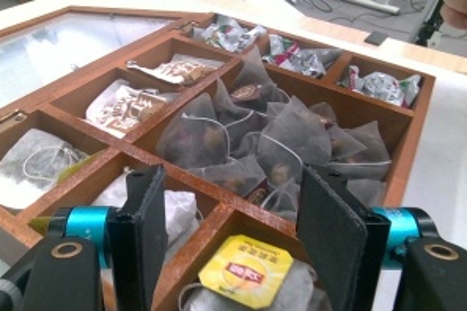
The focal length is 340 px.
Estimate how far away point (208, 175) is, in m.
0.16
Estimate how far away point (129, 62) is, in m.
0.23
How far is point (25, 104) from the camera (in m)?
0.20
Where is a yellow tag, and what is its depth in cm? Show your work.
Pixel: (246, 270)
Edge pixels: (214, 255), (280, 284)
Size in pixels = √((280 − 214)² + (284 − 255)²) = 72 px
True size ≈ 2.7 cm
Distance from the camera = focal length × true size ÷ size in pixels = 340 × 2.7 ÷ 72 = 12.8 cm
